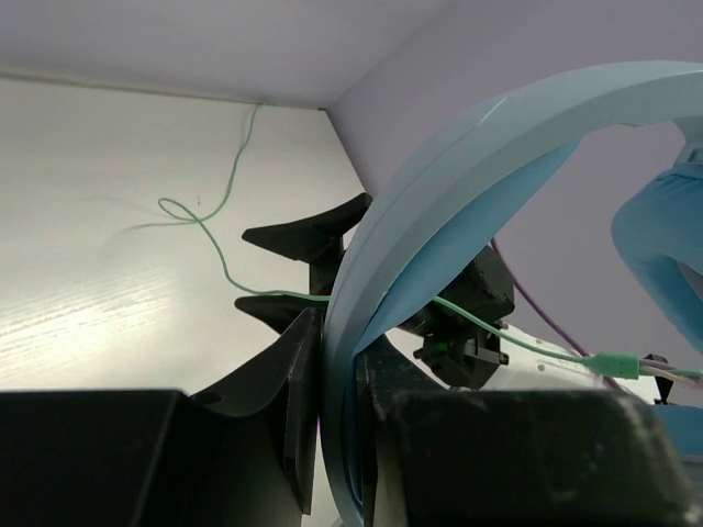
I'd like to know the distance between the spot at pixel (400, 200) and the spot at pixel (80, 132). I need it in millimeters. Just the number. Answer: 612
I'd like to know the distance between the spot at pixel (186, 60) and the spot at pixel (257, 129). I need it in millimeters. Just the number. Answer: 183
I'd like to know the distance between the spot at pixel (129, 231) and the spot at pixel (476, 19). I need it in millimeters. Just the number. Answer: 712
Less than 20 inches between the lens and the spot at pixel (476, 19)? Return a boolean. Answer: false
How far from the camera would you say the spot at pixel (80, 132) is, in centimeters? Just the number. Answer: 55.8
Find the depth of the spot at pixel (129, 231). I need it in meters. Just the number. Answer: 0.552
